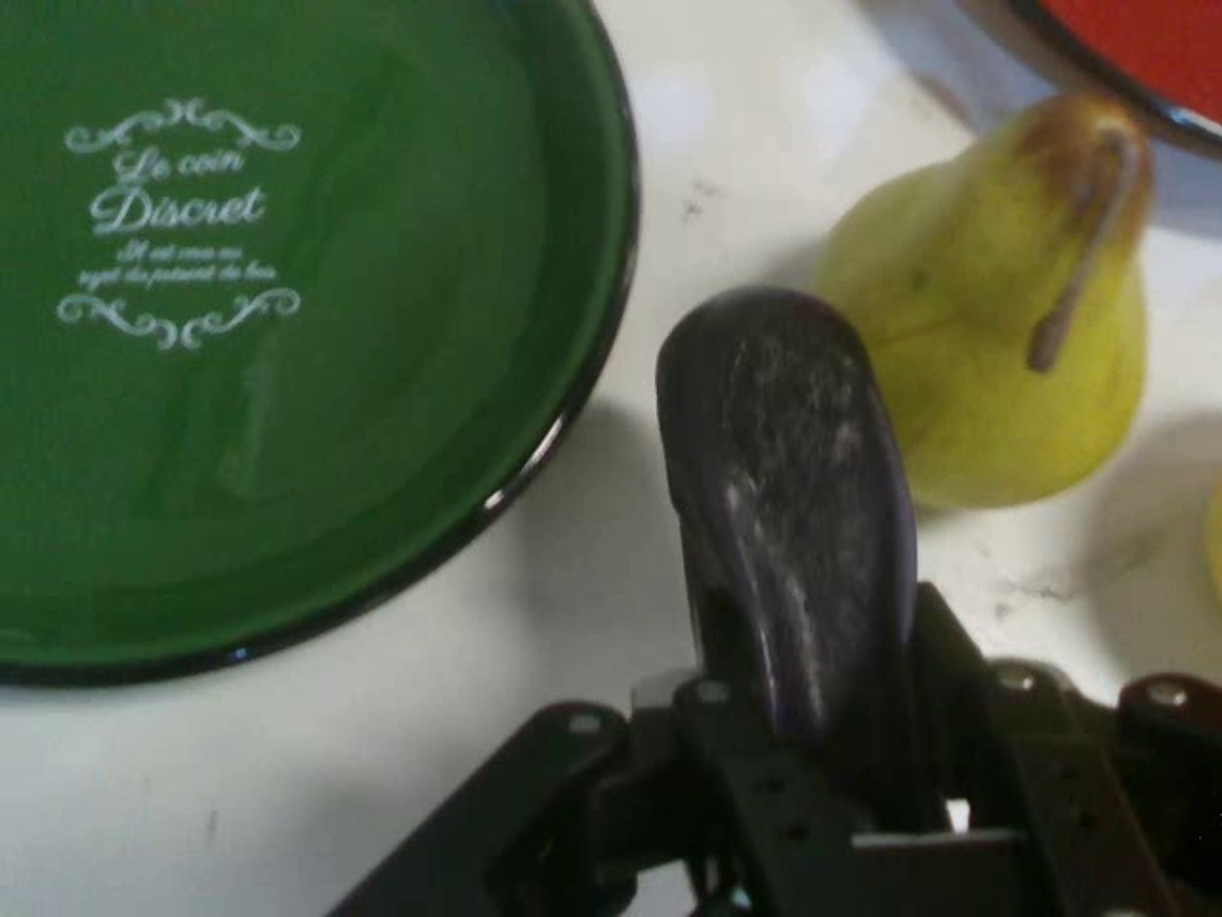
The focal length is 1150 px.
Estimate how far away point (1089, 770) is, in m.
0.110
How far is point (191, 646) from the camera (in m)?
0.222
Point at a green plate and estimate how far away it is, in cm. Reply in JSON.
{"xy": [319, 237], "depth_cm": 27.4}
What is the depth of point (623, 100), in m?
0.265
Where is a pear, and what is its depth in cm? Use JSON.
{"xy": [982, 272], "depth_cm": 21.3}
